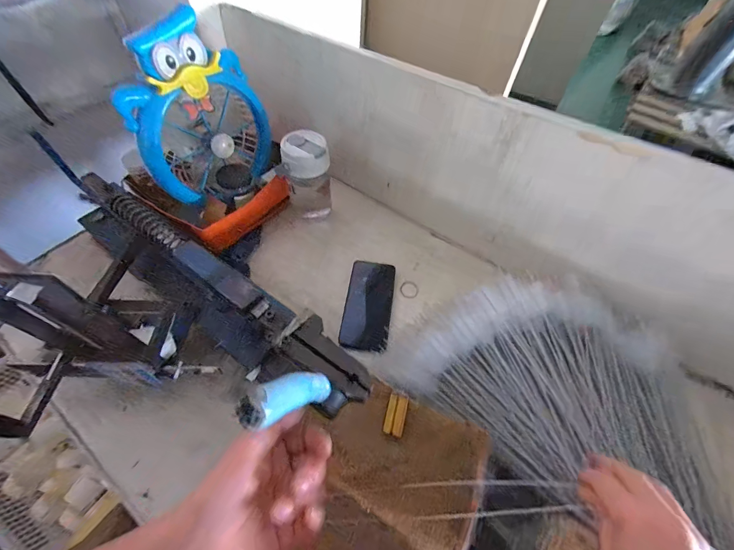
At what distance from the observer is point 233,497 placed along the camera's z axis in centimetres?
22.6

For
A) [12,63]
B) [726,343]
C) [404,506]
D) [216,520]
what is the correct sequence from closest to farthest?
1. [216,520]
2. [404,506]
3. [726,343]
4. [12,63]

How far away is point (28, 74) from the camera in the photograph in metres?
0.591

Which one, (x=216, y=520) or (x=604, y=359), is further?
(x=604, y=359)

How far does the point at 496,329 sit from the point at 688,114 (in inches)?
92.54

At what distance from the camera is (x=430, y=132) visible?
1.659 ft

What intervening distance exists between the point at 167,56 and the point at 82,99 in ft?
1.681

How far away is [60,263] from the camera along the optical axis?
58.6 cm

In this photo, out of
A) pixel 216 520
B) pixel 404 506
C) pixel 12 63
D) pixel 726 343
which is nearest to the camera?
pixel 216 520

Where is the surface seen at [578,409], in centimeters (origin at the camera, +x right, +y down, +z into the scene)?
(27.7, 17.7, 41.8)

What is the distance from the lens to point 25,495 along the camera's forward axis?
0.597m

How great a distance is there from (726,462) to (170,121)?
3.209 feet

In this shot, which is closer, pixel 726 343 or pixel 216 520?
pixel 216 520

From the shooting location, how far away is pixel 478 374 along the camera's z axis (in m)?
0.417

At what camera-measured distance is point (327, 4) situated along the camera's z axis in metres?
0.791

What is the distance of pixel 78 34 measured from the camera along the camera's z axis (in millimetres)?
652

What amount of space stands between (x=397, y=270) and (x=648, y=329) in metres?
0.374

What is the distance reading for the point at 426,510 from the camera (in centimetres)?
35.1

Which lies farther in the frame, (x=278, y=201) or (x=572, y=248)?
(x=278, y=201)

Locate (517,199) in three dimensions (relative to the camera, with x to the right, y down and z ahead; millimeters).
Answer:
(232, -116, 493)

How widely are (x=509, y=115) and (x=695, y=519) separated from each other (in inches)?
21.30

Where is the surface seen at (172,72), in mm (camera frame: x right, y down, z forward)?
(-270, -282, 445)

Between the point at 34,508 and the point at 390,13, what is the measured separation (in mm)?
1730
